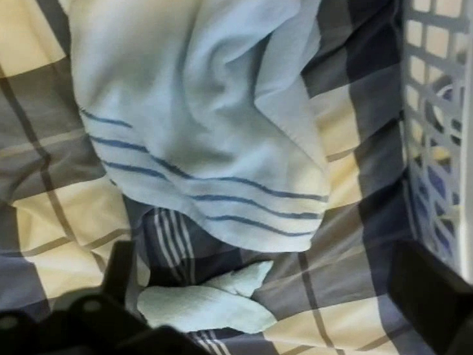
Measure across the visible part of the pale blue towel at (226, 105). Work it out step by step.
Real span ≈ 23.3 cm
Opposite edges: (79, 105), (310, 105)
Span in pixels = 310 − 79 = 231 px
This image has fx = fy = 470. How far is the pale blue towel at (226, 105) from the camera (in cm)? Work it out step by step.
Distance = focal length × real span / span in pixels = 470 × 23.3 / 231 = 47.4 cm
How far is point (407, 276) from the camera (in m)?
0.149
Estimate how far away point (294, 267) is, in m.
0.587
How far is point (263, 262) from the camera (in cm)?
56.7
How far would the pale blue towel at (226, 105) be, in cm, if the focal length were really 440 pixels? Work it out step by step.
Distance = focal length × real span / span in pixels = 440 × 23.3 / 231 = 44.4 cm
